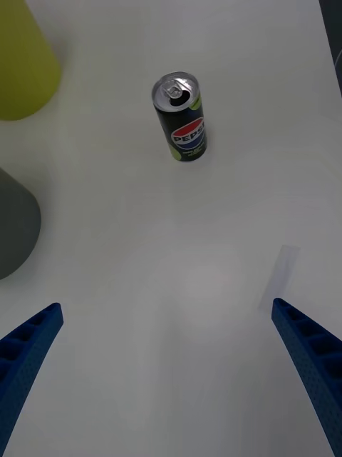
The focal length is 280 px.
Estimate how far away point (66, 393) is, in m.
0.331
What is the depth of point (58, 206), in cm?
41.1
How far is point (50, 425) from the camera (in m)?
0.324
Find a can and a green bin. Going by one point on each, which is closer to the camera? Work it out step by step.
Can: at (181, 118), depth ≈ 30.1 cm
Green bin: at (21, 61), depth ≈ 40.7 cm
Comparison: 30.1 < 40.7
Closer: can
